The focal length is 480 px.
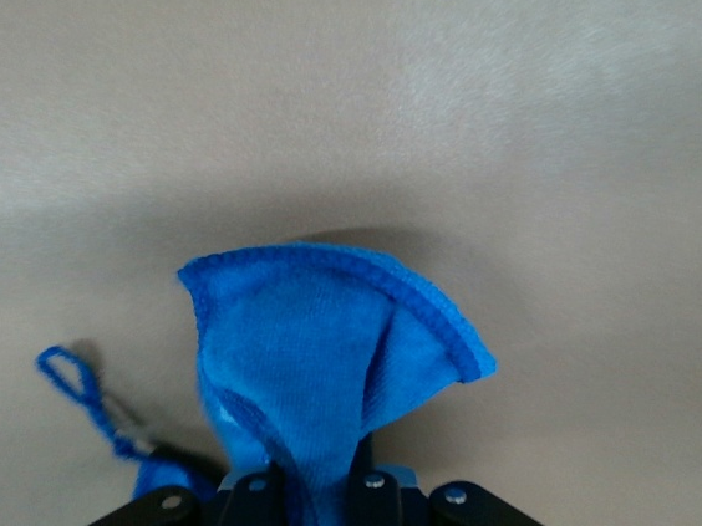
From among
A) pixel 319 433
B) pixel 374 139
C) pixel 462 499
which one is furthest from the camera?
pixel 374 139

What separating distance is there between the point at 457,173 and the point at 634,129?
0.181 ft

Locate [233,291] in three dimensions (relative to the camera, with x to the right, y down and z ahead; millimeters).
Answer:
(-36, 9, 148)

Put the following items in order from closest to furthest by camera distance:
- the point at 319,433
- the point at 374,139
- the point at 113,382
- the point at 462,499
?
the point at 462,499, the point at 319,433, the point at 374,139, the point at 113,382

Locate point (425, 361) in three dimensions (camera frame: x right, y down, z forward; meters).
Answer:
(0.022, 0.030, 0.145)

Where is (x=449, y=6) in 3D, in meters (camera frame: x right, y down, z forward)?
(0.029, -0.075, 0.141)

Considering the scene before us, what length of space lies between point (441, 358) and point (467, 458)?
0.052 meters

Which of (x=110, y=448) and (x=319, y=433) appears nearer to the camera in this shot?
(x=319, y=433)

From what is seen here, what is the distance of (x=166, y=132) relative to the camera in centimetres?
15.2

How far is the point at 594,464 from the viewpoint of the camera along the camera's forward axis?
0.560ft

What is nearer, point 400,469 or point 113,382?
point 400,469

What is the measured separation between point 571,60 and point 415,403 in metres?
0.113

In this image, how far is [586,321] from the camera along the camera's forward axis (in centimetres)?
15.9

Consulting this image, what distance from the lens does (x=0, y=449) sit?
0.591ft

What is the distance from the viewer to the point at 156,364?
0.170 metres

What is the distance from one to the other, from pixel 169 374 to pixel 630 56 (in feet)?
0.594

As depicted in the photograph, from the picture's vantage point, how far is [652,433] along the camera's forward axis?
6.58 inches

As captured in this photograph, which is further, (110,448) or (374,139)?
(110,448)

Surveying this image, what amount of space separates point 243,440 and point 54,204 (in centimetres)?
9.9

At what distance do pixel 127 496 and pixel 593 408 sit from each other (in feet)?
0.576

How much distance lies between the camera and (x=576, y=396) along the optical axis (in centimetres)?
16.5

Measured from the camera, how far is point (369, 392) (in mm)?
141

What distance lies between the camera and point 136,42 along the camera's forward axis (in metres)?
0.147
